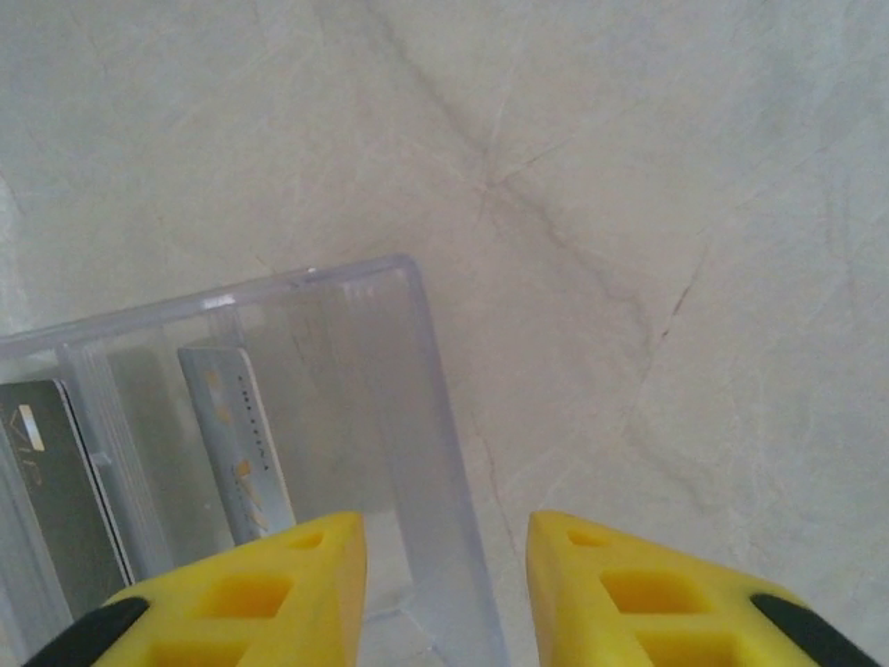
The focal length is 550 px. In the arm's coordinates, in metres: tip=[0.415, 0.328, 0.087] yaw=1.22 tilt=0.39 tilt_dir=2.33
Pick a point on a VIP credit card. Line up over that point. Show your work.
VIP credit card: at (220, 378)
Where the gripper would land: (403, 430)
Error right in the picture: about -0.049 m
Error up in the picture: about 0.019 m
Picture right, in the arm's axes = (cos(yaw), sin(yaw)) = (cos(1.22), sin(1.22)) = (0.344, 0.939)
Picture up, in the arm's axes = (-sin(yaw), cos(yaw)) = (-0.939, 0.344)
Move = error right * picture right + error up * picture up = -0.049 * (0.344, 0.939) + 0.019 * (-0.939, 0.344) = (-0.035, -0.039) m
New position = tip + move = (0.415, 0.328) + (-0.035, -0.039) = (0.380, 0.289) m
Distance to move = sqrt((-0.035)^2 + (-0.039)^2) = 0.052 m
Lined up already (within 0.02 m)? 0.052 >= 0.02, so no
